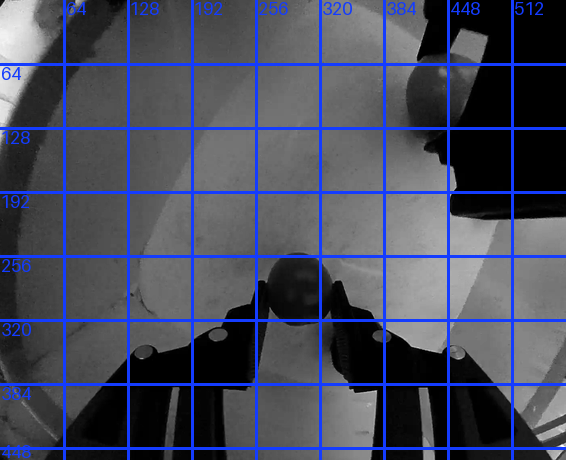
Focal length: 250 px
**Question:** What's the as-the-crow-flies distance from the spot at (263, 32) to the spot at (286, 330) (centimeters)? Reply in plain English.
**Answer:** Looks like 22.8 cm.

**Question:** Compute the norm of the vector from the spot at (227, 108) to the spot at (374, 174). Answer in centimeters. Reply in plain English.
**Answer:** About 11.4 cm.

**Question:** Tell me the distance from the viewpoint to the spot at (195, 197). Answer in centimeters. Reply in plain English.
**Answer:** The spot at (195, 197) sits about 16.0 cm away.

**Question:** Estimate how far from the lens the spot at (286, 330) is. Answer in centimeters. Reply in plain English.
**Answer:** It's 16.6 cm away.

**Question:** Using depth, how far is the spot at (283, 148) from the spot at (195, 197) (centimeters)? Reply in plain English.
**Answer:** Best guess: 6.8 cm.

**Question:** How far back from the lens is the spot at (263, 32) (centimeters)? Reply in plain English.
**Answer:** Estimated at 14.9 cm.

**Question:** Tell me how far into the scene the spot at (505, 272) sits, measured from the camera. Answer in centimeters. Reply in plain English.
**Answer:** About 14.4 cm from the camera.

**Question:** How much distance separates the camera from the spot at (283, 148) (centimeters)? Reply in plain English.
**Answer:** It's roughly 16.2 cm from the lens.

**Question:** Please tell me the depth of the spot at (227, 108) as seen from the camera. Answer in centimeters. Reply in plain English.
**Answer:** It's about 15.5 cm away.

